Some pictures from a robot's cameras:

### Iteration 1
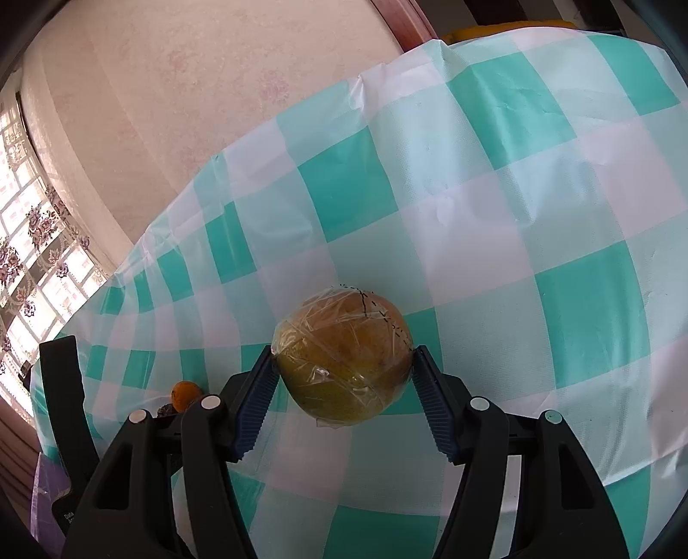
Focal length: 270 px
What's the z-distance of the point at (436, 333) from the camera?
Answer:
13.6 cm

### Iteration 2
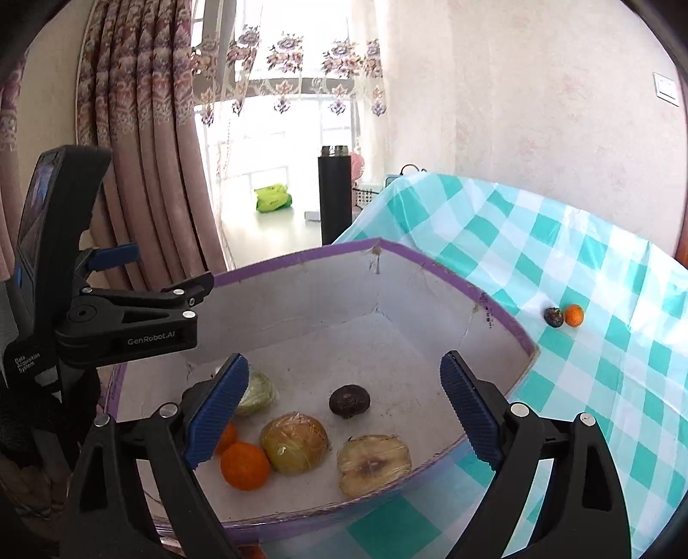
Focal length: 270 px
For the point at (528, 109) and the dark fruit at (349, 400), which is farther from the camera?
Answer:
the point at (528, 109)
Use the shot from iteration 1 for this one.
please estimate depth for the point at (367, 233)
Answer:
15.4 cm

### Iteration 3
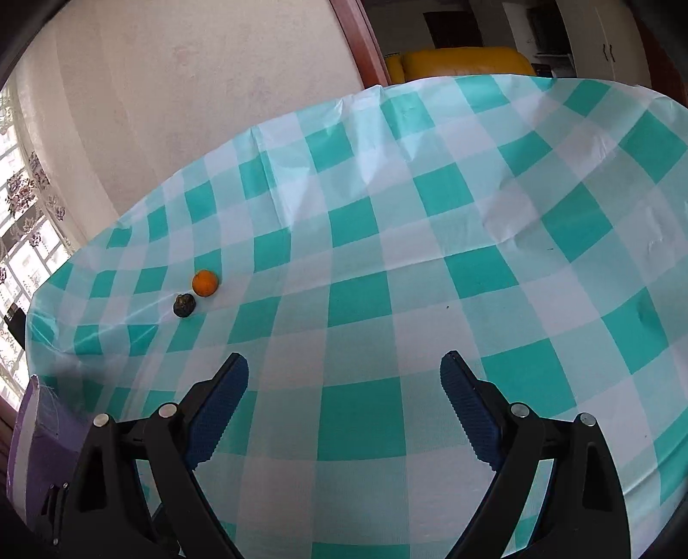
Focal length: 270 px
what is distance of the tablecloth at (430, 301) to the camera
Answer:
21.3 cm
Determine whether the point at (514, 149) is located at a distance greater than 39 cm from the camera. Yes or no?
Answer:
no
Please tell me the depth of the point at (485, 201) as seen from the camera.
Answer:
25.1 cm
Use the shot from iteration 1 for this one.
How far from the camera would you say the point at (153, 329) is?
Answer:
29.0 cm
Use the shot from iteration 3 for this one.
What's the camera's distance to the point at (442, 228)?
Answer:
26.3 cm
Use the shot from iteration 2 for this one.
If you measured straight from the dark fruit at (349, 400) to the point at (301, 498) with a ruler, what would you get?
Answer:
10.8 cm
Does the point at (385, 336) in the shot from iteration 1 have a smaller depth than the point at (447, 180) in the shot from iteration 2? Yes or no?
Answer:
yes
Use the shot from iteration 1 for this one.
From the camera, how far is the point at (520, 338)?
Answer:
10.6 cm
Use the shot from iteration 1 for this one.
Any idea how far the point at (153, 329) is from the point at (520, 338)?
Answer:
39.4 cm
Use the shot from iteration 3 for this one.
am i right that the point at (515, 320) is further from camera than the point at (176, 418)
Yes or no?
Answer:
yes
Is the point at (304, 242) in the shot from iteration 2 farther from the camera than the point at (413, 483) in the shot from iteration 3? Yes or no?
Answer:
yes
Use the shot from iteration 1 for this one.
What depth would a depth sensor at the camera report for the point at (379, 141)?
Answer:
13.3 cm
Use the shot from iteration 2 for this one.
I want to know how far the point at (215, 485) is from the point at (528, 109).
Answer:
119.1 cm
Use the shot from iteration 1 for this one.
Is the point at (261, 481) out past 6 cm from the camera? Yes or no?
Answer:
yes
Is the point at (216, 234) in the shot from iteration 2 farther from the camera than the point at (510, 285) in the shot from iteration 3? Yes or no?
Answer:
yes
